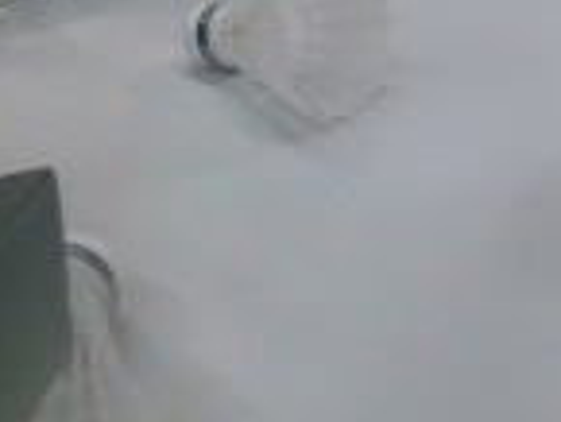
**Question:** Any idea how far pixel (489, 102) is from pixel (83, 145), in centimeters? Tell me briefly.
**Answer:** Straight-line distance, pixel (489, 102) to pixel (83, 145): 14.8 centimeters.

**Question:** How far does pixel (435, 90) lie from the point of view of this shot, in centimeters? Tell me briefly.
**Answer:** Looking through the camera, pixel (435, 90) is about 31.9 centimeters away.

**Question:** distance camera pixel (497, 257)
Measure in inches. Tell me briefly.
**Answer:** Along the camera's viewing axis, pixel (497, 257) is 9.2 inches out.

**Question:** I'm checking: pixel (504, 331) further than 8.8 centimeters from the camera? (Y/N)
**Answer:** Y.

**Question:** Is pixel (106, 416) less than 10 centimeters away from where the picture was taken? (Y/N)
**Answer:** N.

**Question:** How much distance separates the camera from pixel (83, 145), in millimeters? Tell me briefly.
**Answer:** The distance from the camera to pixel (83, 145) is 292 millimeters.

